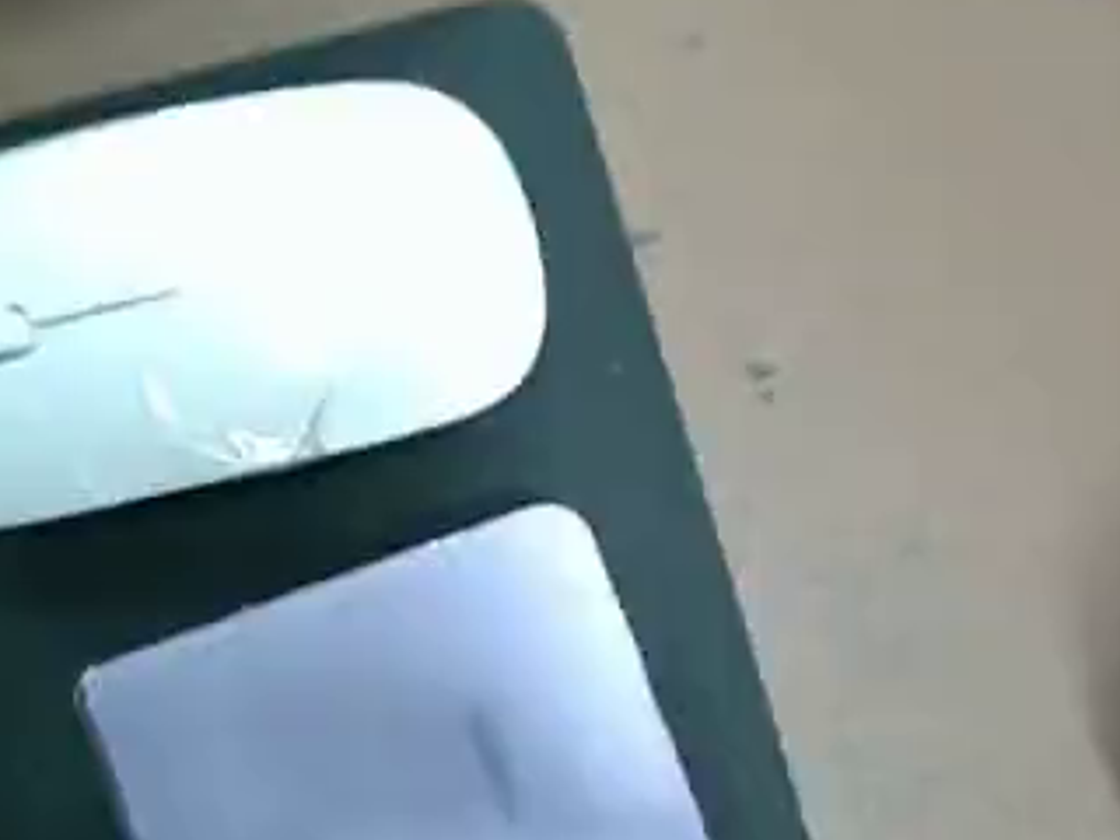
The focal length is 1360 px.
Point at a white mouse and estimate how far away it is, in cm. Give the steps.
Location: (211, 292)
Opposite edges: (141, 118), (223, 477)
Span in pixels = sqrt((223 - 141)**2 + (477 - 118)**2) = 368 px
Actual span ~ 5.6 cm
Depth = focal length * actual span / span in pixels = 1360 * 5.6 / 368 = 20.7 cm
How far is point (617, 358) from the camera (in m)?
0.238
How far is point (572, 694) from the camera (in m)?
0.222
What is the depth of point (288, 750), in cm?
21.7
